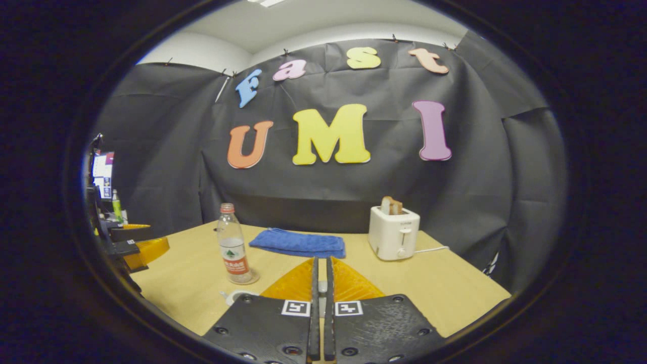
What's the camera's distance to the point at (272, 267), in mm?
From the lens, the point at (272, 267) is about 405 millimetres away.

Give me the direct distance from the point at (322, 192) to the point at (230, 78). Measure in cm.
The straight-line distance between the point at (322, 192) and the point at (230, 78) is 144.9 centimetres.

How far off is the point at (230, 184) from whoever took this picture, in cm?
The point at (230, 184) is at a depth of 80.5 centimetres.

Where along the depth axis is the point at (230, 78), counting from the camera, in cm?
The z-distance from the camera to the point at (230, 78) is 97.1 centimetres.

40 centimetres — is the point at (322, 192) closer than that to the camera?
no

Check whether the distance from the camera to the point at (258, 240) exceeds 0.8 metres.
no

